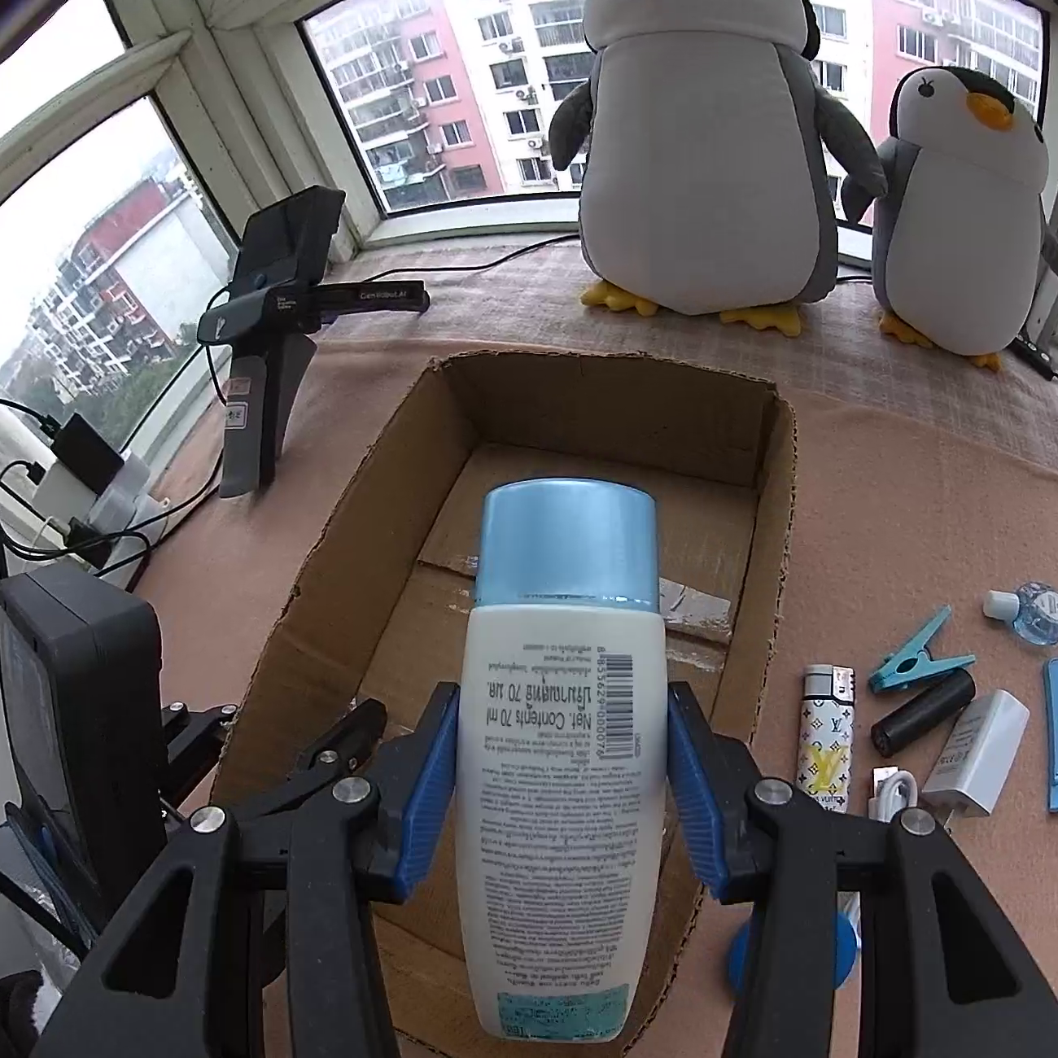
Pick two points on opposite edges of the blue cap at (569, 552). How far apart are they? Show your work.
Real size ≈ 2.7 cm
Edge pixels: (567, 603), (572, 479)
Apparent size = √((572 − 567)² + (603 − 479)²) = 124 px
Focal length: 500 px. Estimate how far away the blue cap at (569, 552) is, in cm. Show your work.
Depth = focal length × real size ÷ apparent size = 500 × 2.7 ÷ 124 = 10.9 cm
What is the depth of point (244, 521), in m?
0.270
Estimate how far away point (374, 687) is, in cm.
21.2
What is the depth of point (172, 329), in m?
0.348
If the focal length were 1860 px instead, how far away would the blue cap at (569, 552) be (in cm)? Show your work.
Depth = focal length × real size ÷ apparent size = 1860 × 2.7 ÷ 124 = 40.5 cm
